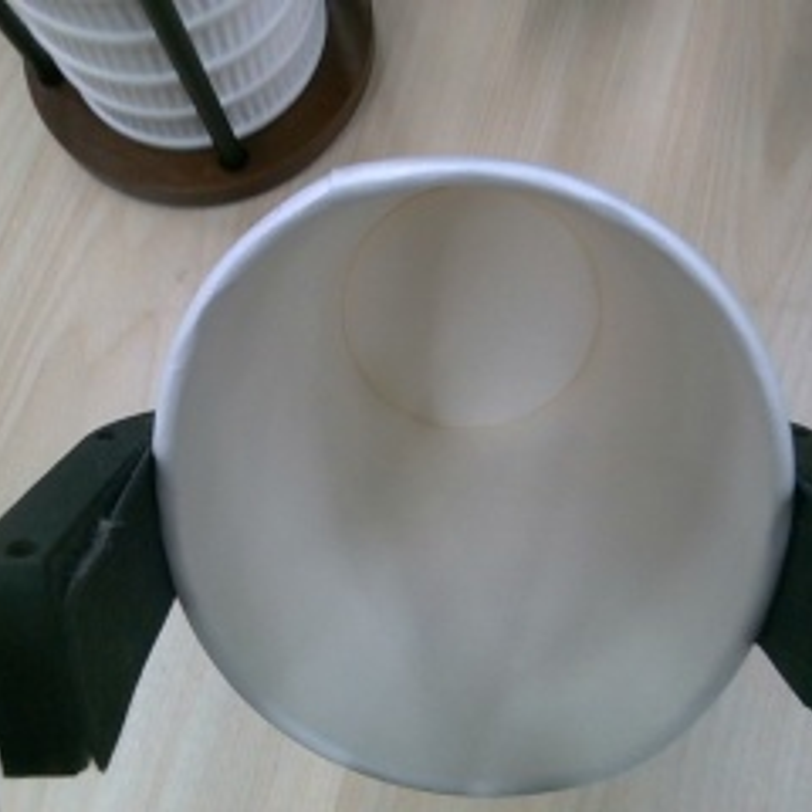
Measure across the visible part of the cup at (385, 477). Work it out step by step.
Actual span ≈ 7.0 cm
Endpoints: (160, 477), (790, 477)
Apparent span = 790 - 160 = 630 px
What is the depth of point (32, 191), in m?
0.225
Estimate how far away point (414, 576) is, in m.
0.114
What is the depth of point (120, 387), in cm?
21.3
